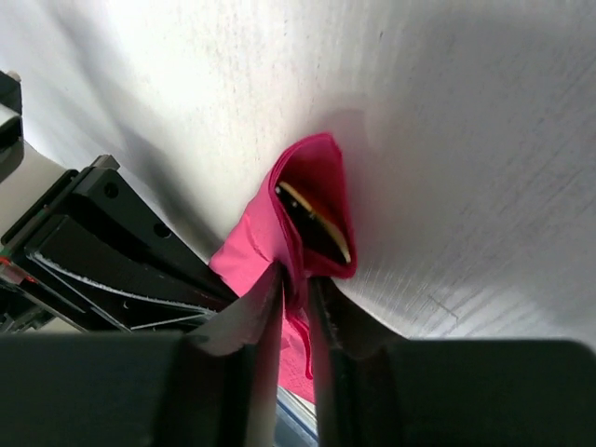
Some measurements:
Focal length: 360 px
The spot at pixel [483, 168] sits 8 cm from the camera.
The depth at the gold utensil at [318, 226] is 12 cm.
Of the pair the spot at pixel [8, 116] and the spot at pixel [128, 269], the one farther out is the spot at pixel [128, 269].
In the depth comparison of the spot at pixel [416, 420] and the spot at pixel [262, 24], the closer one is the spot at pixel [416, 420].
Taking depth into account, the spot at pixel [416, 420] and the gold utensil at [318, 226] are 9 cm apart.
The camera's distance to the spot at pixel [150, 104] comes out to 16 cm.
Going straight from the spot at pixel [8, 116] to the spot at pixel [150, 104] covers 6 cm.
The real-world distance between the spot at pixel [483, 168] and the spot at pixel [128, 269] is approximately 16 cm.
